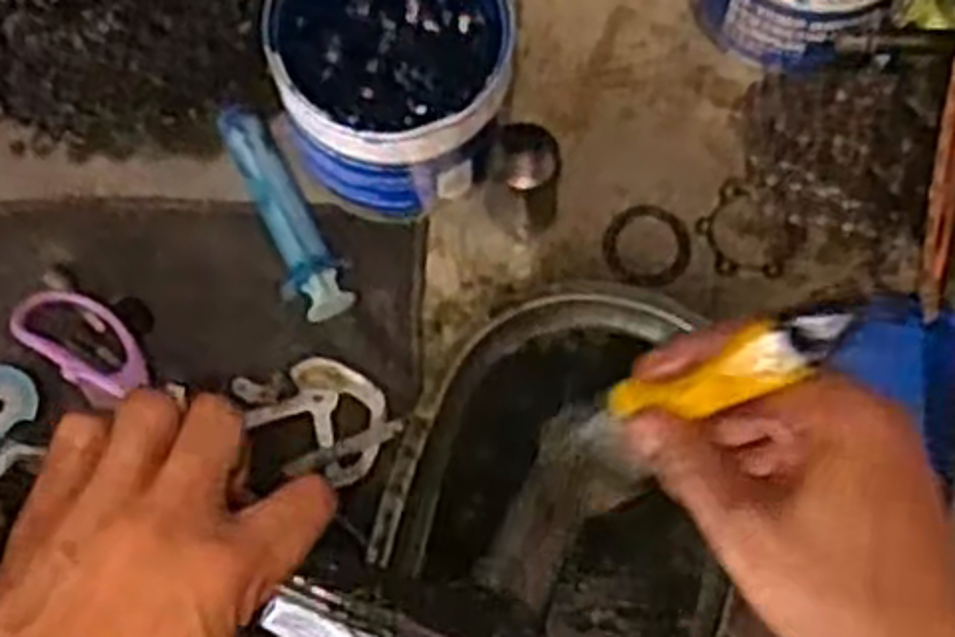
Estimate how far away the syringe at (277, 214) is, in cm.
60.0
